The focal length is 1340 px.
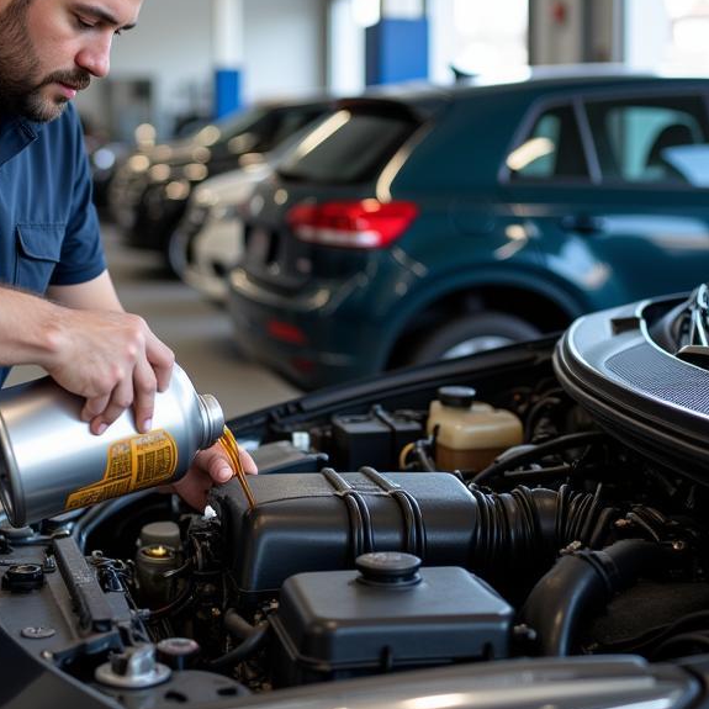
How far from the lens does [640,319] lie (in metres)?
2.55

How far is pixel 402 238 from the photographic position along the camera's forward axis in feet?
16.1

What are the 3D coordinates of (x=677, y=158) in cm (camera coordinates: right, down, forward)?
(124, -76, 526)

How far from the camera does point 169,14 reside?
2382 cm

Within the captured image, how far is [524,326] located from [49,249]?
10.4ft

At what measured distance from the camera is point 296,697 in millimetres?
1319

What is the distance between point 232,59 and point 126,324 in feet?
61.5

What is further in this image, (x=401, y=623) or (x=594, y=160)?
(x=594, y=160)

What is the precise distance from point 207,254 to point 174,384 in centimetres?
687

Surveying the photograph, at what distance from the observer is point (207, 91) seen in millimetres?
23878

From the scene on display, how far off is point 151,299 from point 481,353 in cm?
761

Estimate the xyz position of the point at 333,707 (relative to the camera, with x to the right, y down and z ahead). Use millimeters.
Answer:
(-21, 333, 1285)

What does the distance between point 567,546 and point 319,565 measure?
1.13 feet

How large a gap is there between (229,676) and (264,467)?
58cm

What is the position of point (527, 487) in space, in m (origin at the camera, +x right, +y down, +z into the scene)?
(0.26, 0.20, 2.06)

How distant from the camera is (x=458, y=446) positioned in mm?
2450

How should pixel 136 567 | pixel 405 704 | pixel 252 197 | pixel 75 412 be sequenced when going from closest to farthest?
1. pixel 405 704
2. pixel 75 412
3. pixel 136 567
4. pixel 252 197

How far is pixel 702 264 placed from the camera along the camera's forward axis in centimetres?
509

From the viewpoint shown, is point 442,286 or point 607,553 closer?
point 607,553

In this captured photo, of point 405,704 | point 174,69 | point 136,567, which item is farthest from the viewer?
point 174,69

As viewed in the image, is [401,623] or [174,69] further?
[174,69]

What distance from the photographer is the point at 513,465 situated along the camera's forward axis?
7.39ft

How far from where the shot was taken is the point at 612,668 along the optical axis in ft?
4.42
